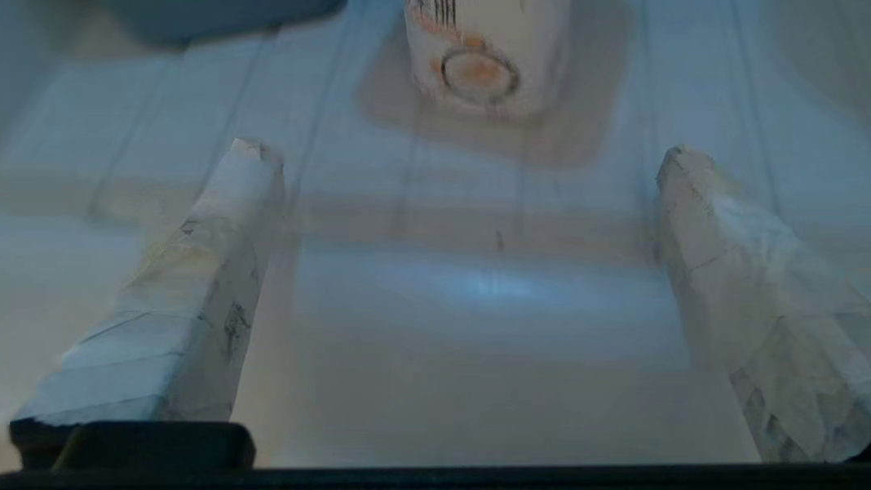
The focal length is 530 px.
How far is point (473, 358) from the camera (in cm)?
11.6
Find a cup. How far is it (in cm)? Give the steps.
Location: (487, 24)
Endpoints: (405, 18), (565, 41)
Span in pixels = √((565 - 405)² + (41 - 18)²) = 162 px
Physical span ≈ 4.3 cm
Depth = focal length · physical span / span in pixels = 530 · 4.3 / 162 = 14.1 cm
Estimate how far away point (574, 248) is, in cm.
12.8
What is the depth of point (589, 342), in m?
0.116
